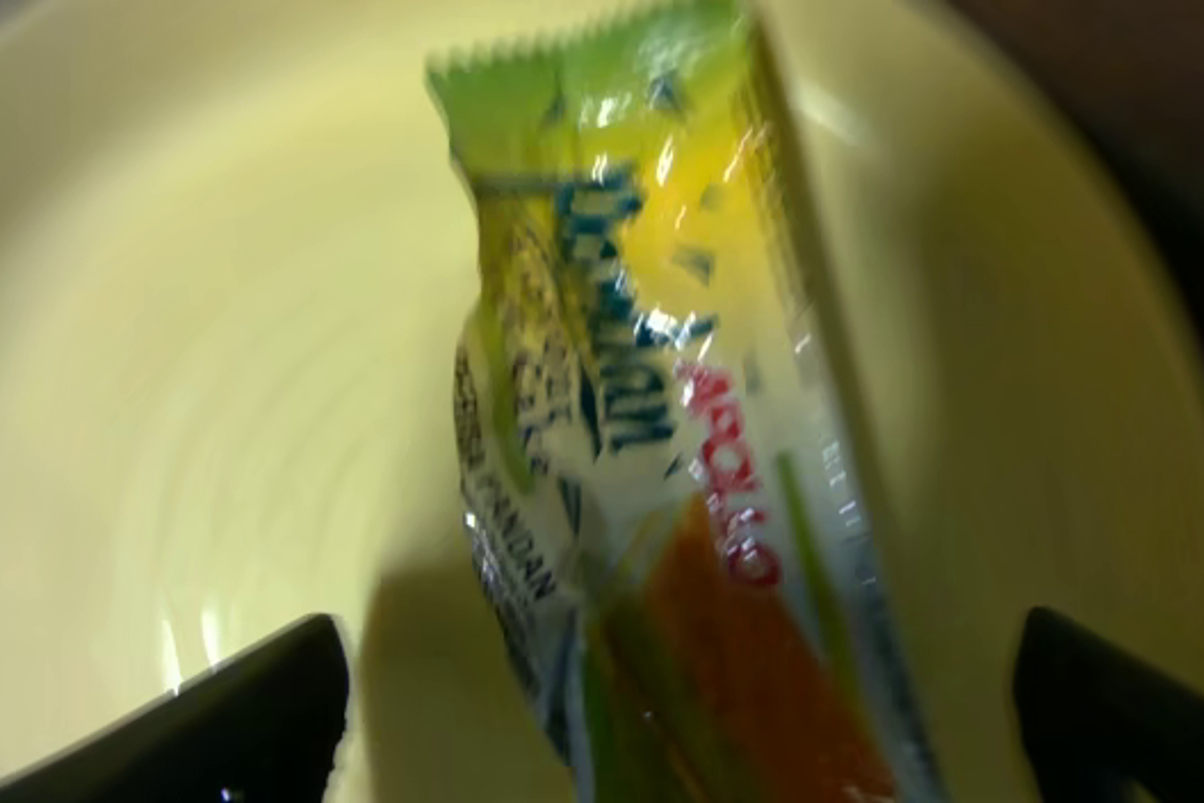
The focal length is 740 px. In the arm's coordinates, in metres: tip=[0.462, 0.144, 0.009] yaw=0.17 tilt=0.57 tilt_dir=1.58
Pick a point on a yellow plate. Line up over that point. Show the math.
Yellow plate: pixel (208, 231)
Spot straight below the gripper: (661, 671)
Offset right in the picture ≈ -0.066 m
Offset up in the picture ≈ 0.061 m
Picture right, in the arm's axes = (cos(yaw), sin(yaw)) = (cos(0.17), sin(0.17)) = (0.986, 0.169)
Picture up, in the arm's axes = (-sin(yaw), cos(yaw)) = (-0.169, 0.986)
Move = offset right × picture right + offset up × picture up = -0.066 × (0.986, 0.169) + 0.061 × (-0.169, 0.986) = (-0.075, 0.049) m
Goal = tip + move = (0.462, 0.144) + (-0.075, 0.049) = (0.387, 0.193) m
Length of the move = √((-0.075)² + 0.049²) = 0.090 m
Already lined up (within 0.02 m)? 0.090 ≥ 0.02, so no
